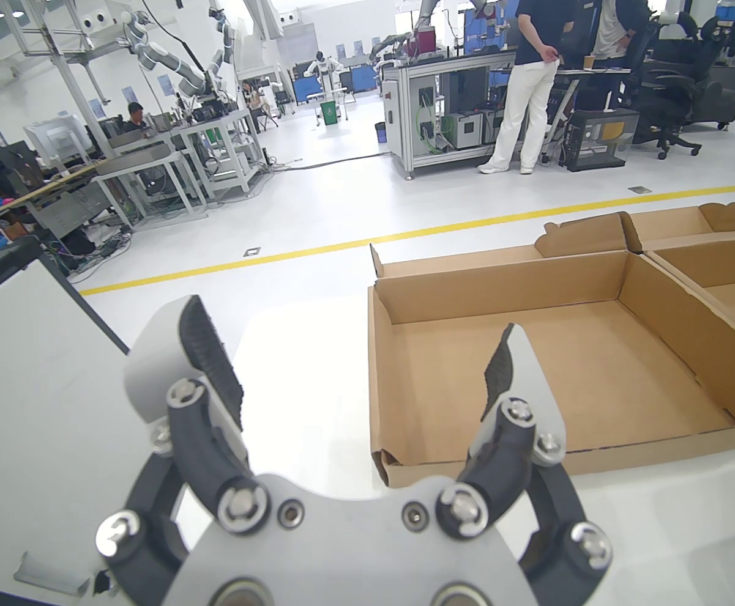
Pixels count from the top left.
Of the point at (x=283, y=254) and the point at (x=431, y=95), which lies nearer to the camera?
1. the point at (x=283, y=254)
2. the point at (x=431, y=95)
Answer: 1. the point at (x=283, y=254)
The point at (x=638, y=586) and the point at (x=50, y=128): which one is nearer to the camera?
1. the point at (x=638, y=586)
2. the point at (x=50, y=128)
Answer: 1. the point at (x=638, y=586)
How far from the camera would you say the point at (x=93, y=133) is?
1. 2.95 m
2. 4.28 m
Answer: 1. 2.95 m
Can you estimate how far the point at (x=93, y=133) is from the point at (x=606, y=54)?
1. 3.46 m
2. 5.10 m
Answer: 2. 5.10 m
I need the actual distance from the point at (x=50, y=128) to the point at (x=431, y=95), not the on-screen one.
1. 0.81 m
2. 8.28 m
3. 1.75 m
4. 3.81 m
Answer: 4. 3.81 m
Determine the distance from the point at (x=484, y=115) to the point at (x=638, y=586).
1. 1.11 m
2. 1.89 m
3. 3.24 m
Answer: 3. 3.24 m
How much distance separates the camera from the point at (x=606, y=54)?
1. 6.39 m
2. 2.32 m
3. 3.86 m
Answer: 2. 2.32 m
